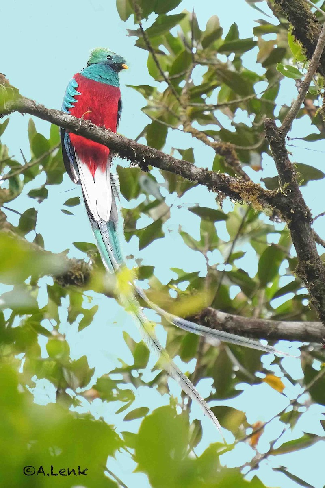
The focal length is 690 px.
What is the depth value of the bird at <104, 202>? (Unit: feet) Digits only.
4.6
Need the bird at <104, 202>'s length. (Unit: feet) Digits only.
2.7
